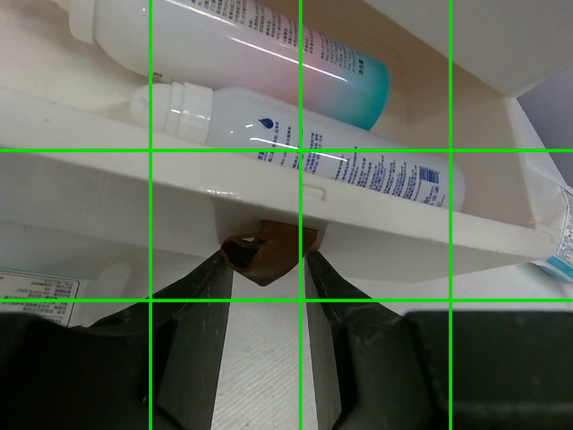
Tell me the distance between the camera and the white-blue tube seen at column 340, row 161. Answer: 14.3 centimetres
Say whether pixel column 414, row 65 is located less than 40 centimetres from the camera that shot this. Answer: yep
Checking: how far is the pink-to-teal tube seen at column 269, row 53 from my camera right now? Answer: 14.6 centimetres
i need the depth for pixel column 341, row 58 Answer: 16.0 centimetres
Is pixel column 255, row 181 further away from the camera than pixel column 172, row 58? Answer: nope
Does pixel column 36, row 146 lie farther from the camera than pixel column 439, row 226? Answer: nope
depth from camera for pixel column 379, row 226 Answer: 11.9 centimetres
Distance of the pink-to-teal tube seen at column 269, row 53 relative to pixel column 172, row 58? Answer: 4.0 centimetres
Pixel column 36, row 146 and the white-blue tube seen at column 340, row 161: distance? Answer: 10.2 centimetres
